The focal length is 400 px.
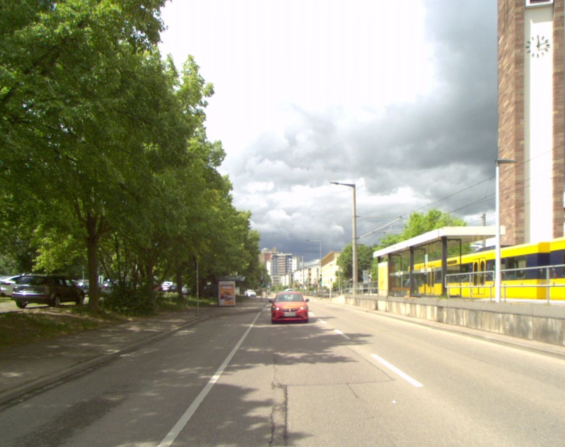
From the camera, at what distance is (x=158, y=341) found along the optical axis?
44.0 ft

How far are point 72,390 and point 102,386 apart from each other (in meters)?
0.49

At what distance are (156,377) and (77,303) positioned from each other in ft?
54.4

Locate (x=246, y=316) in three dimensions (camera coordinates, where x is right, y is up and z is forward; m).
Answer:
(-2.21, -5.85, 24.79)

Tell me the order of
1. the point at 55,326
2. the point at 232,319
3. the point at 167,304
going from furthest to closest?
1. the point at 167,304
2. the point at 232,319
3. the point at 55,326

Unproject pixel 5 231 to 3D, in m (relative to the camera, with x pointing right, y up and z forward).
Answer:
(-5.56, -0.22, 8.49)

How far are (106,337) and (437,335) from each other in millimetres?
11055

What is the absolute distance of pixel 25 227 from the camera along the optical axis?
8794mm

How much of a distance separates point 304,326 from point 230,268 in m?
22.7

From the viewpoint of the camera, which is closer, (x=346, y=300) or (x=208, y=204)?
(x=208, y=204)

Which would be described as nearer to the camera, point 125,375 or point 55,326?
point 125,375

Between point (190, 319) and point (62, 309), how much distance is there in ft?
19.7

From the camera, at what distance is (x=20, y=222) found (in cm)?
838

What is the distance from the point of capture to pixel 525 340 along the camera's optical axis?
30.1ft

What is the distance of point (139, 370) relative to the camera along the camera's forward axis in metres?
8.58

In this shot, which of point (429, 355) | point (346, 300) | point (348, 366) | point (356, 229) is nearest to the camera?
point (348, 366)

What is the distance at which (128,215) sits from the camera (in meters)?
11.8

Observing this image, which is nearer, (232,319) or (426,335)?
(426,335)

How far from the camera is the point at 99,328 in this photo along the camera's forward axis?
1616 cm

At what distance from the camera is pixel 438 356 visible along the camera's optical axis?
343 inches

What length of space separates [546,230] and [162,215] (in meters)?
36.8

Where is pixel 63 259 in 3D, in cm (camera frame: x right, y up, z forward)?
(-1219, -217, 2308)

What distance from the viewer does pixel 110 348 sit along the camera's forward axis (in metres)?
11.3
